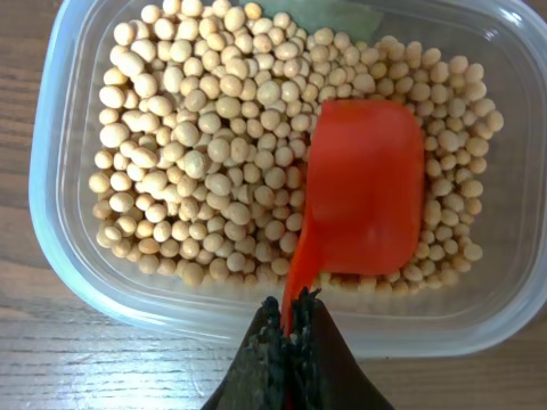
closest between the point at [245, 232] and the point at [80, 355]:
the point at [245, 232]
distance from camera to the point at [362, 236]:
11.6 centimetres
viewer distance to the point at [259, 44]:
12.1 centimetres
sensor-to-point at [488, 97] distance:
13.2 centimetres
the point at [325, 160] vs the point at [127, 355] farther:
the point at [127, 355]
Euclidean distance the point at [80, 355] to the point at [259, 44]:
15.7 centimetres
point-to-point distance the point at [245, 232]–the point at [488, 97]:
10.1 centimetres
